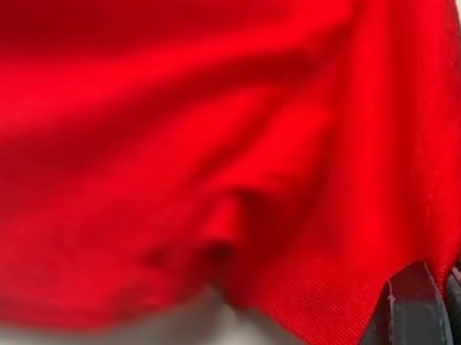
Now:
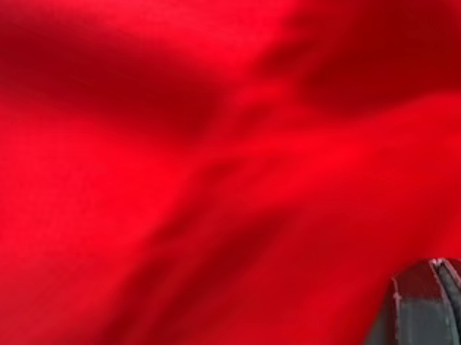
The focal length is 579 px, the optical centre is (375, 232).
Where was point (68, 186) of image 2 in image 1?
out of view
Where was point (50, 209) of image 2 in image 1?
out of view
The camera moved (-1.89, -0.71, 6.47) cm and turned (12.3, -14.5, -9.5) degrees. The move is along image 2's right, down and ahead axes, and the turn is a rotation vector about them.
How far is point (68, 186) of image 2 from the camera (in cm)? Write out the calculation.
Match in image 1: out of view, so can't triangulate
Depth by eye ~ 11.5 cm
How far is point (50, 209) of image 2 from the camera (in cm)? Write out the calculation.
Match in image 1: out of view, so can't triangulate
Depth by eye ~ 11.2 cm
